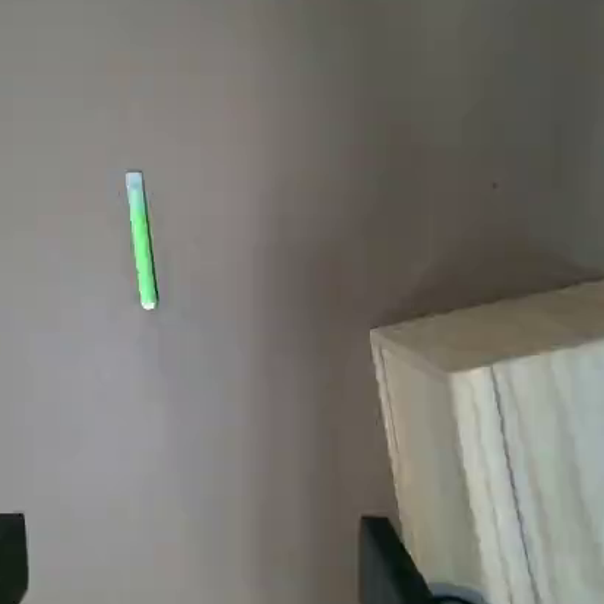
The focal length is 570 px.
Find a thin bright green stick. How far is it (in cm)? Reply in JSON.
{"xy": [133, 177], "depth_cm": 55.2}
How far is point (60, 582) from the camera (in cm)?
61.1
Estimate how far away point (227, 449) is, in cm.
59.1
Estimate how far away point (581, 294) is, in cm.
52.9
